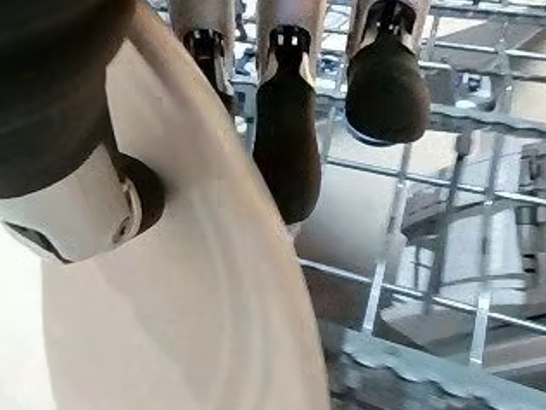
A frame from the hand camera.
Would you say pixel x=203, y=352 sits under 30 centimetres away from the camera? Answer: yep
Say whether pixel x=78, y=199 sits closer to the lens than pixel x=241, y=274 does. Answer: yep
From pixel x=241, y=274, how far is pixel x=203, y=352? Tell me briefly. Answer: About 3.0 centimetres, straight-line.
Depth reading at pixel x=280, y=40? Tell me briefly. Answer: Somewhere near 12.2 centimetres.
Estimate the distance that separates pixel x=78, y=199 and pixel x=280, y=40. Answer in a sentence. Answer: It's about 6.7 centimetres.
